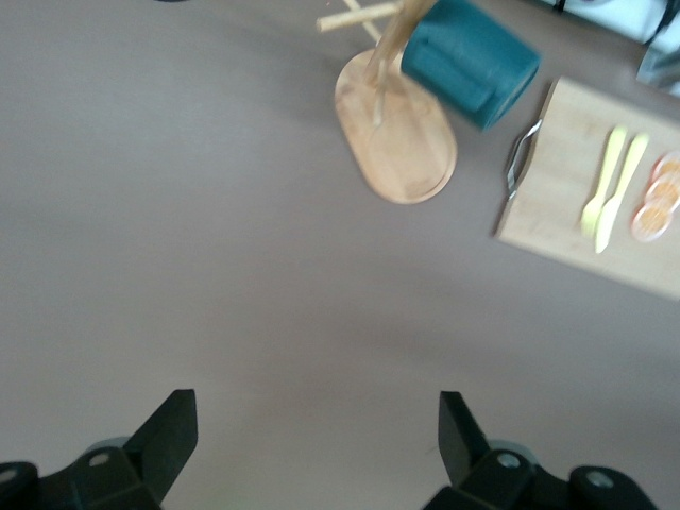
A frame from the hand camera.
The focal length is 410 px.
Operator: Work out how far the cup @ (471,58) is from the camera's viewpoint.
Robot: Approximately 13 inches.
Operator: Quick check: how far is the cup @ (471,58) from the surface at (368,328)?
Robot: Approximately 16 inches.
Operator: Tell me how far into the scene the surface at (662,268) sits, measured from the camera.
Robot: Approximately 25 inches.
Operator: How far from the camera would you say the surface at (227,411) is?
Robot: Approximately 25 inches.
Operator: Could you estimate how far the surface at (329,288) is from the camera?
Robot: Approximately 24 inches.
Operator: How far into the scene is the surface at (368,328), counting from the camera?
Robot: Approximately 25 inches.
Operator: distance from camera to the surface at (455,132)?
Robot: Approximately 23 inches.
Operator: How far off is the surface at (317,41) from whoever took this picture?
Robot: Approximately 22 inches.
